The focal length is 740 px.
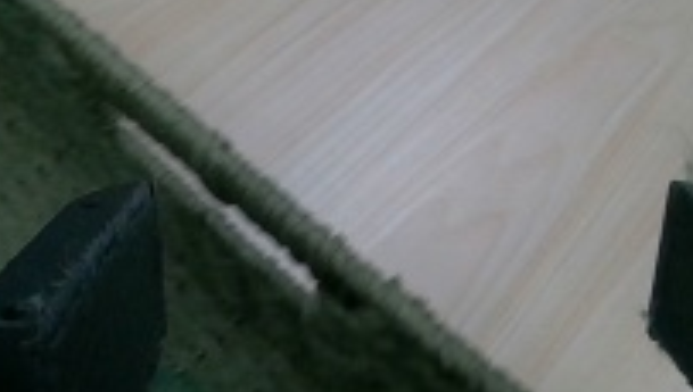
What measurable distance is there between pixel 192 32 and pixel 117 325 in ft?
0.864

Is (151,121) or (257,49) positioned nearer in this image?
(151,121)

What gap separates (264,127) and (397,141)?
0.180 feet

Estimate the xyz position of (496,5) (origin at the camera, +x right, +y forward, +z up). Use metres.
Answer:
(0.070, 0.342, 0.089)

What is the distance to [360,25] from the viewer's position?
33.4cm

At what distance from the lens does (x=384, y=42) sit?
33.0 centimetres

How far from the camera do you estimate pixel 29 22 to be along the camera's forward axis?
19.3 centimetres

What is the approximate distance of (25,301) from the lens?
7.0 cm

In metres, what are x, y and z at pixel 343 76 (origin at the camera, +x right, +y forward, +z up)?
(-0.001, 0.320, 0.052)

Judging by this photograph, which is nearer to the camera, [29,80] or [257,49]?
[29,80]

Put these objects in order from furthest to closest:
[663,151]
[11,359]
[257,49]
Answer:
[257,49]
[663,151]
[11,359]

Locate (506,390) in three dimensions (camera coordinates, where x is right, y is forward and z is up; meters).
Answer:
(0.029, 0.135, -0.035)

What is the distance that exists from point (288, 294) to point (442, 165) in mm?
121

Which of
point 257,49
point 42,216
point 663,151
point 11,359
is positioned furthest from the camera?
point 257,49

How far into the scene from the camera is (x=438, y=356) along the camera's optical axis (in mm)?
140

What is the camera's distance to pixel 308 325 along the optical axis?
7.95 inches

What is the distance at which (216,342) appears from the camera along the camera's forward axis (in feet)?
0.843

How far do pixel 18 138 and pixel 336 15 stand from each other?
0.146 meters

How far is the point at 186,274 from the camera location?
0.880 ft

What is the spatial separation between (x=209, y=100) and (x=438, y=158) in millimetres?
99

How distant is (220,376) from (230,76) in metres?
0.131

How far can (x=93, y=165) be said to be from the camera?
0.269m

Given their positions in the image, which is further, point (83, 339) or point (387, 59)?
point (387, 59)
